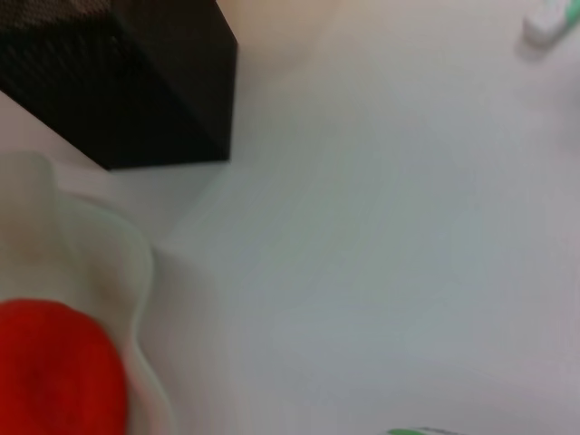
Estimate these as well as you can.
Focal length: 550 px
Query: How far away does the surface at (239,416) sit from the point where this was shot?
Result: That's 232 millimeters.
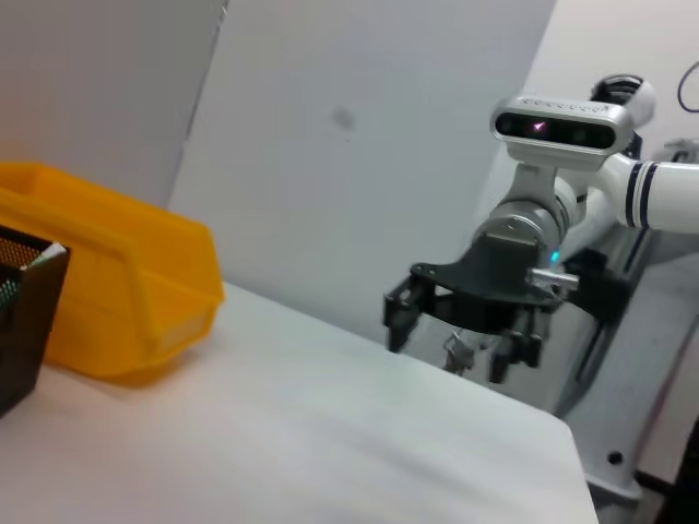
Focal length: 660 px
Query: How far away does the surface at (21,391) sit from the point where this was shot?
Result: That's 450 millimeters.
